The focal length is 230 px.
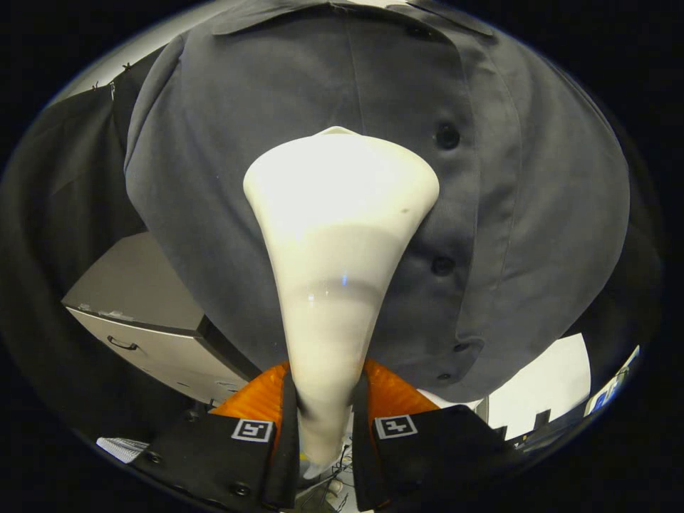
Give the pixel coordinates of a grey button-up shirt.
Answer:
[524,199]

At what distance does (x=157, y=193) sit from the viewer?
4.10 inches

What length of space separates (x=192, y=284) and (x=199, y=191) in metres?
0.071

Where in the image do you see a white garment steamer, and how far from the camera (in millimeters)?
[336, 235], 101 millimeters

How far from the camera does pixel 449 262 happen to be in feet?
0.467

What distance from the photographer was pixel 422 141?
104 millimetres

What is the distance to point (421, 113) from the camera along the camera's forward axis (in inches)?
3.75

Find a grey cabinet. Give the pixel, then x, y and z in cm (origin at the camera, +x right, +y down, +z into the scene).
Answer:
(147, 314), at (-23.6, 7.9, 20.4)

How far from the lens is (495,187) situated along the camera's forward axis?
0.112m

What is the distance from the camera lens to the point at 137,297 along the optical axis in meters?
0.230

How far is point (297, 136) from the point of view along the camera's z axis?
0.107m

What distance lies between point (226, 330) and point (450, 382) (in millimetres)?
262

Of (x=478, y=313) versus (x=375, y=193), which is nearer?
(x=375, y=193)

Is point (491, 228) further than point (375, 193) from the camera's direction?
Yes

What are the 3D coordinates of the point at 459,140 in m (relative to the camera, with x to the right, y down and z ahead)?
(0.066, -0.074, 0.101)

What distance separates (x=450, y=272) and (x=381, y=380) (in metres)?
0.091

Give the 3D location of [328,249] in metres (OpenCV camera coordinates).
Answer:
(-0.006, -0.004, 0.101)

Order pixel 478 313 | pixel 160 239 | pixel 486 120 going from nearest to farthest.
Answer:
1. pixel 486 120
2. pixel 160 239
3. pixel 478 313

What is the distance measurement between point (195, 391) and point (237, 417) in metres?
0.666

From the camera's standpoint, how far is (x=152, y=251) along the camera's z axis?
35.9 centimetres
